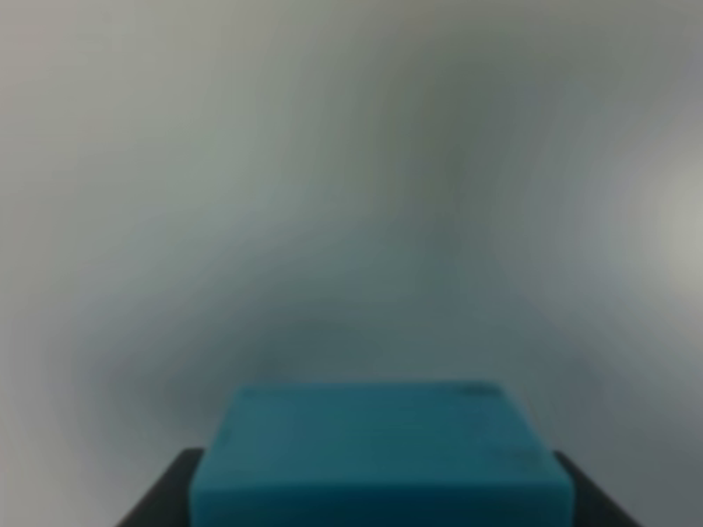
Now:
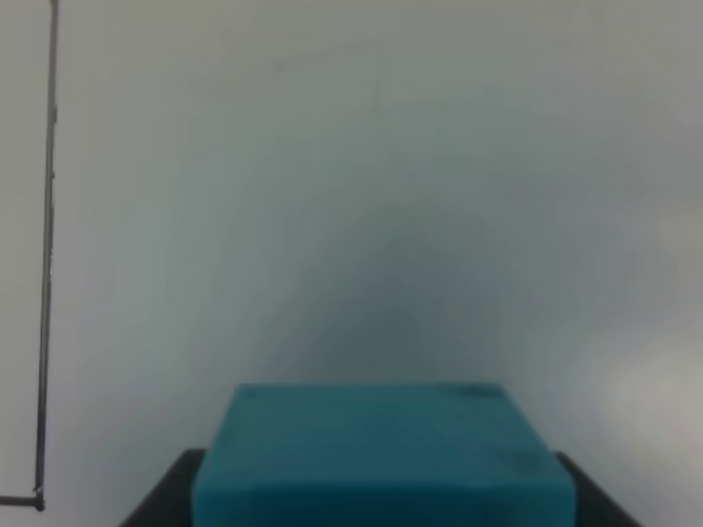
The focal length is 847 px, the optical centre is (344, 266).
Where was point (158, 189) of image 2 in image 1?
out of view
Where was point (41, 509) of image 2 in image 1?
out of view
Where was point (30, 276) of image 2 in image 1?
out of view
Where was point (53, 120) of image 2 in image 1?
out of view
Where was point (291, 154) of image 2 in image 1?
out of view
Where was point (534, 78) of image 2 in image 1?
out of view
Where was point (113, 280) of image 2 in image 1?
out of view
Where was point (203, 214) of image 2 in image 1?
out of view
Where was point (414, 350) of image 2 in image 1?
out of view
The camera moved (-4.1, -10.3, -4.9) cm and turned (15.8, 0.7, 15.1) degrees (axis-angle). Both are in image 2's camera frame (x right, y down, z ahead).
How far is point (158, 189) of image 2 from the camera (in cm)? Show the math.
In image 1: out of view, so can't triangulate
Estimated depth ~ 26.0 cm
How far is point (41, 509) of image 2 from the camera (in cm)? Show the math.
In image 1: out of view, so can't triangulate
Estimated depth ~ 26.5 cm
